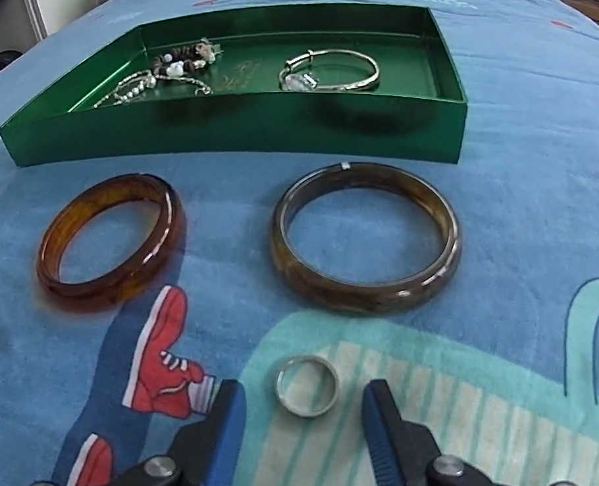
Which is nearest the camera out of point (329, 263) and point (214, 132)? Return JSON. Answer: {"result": "point (329, 263)"}
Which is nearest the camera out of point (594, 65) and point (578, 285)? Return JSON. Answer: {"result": "point (578, 285)"}
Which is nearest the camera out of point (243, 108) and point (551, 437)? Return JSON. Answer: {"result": "point (551, 437)"}
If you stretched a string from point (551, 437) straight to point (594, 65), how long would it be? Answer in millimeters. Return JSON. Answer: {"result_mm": 412}
